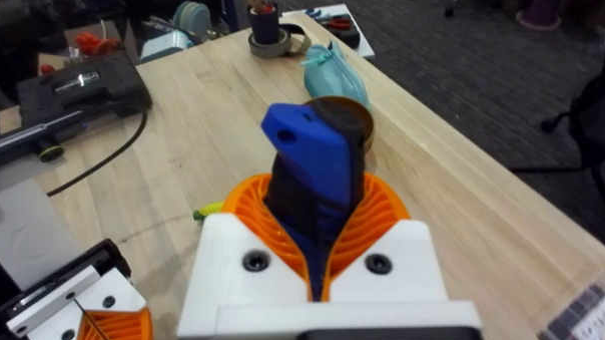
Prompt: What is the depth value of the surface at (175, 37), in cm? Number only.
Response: 98.9

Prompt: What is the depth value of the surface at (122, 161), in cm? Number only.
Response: 68.6

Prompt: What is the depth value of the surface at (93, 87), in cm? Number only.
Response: 74.4

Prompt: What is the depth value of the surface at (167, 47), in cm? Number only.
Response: 96.6

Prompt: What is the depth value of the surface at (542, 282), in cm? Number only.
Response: 51.9

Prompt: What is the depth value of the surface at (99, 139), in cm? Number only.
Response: 73.0

